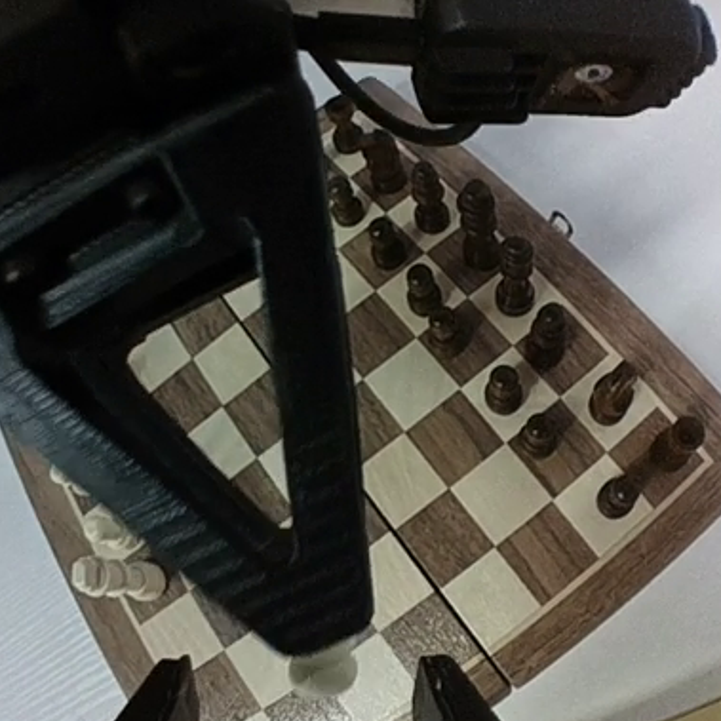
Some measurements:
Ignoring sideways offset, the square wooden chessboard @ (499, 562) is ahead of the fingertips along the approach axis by 4.7 inches.
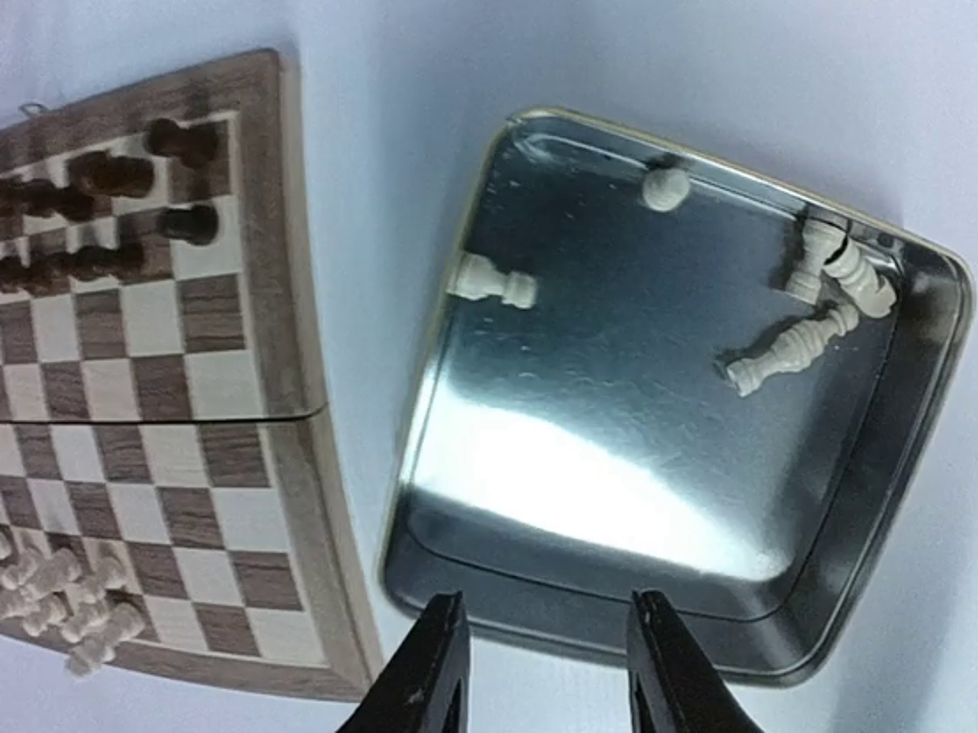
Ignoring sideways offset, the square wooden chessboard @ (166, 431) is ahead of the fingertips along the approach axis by 4.4 inches.
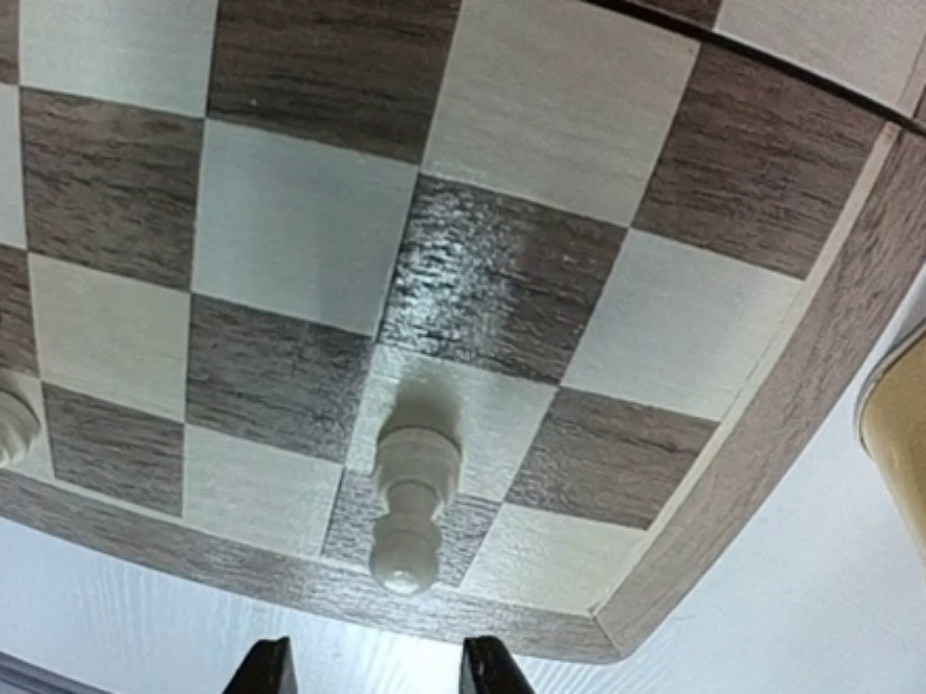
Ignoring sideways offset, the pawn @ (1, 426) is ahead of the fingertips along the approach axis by 1.7 inches.
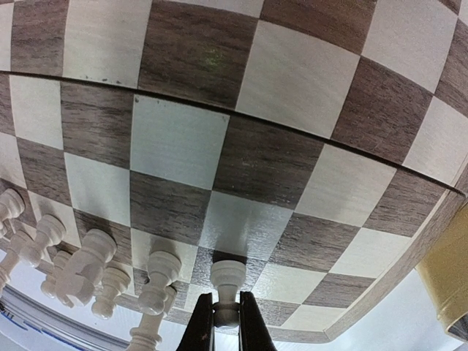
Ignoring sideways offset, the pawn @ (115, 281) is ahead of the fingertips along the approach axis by 0.8 inches.
